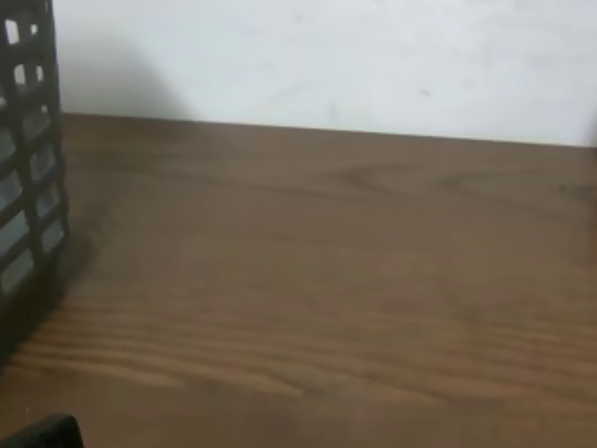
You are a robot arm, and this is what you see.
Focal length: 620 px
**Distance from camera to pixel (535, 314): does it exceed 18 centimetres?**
yes

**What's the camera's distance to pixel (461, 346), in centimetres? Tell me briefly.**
The camera sees pixel (461, 346) at a depth of 35.2 centimetres.

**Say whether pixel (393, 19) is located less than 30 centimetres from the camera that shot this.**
no

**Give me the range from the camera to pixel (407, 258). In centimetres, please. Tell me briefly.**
The distance between the lens and pixel (407, 258) is 42.9 centimetres.

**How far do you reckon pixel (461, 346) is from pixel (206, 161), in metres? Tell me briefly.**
distance from pixel (461, 346) to pixel (206, 161) is roughly 0.304 metres

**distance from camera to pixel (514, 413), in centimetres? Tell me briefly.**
The depth of pixel (514, 413) is 30.9 centimetres.

